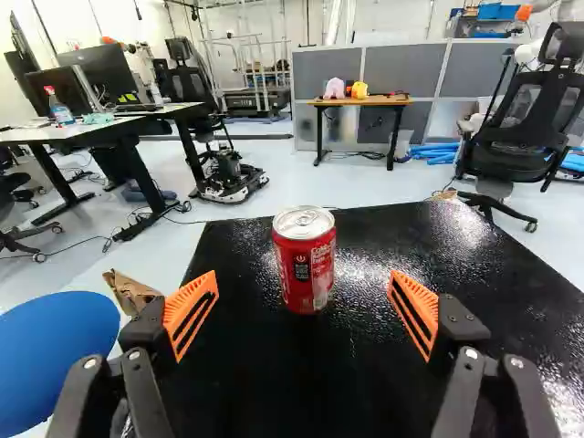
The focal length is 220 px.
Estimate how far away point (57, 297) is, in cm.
51.3
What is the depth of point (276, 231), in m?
0.186
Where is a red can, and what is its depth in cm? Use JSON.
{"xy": [303, 230], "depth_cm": 18.4}
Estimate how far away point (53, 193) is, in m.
2.409
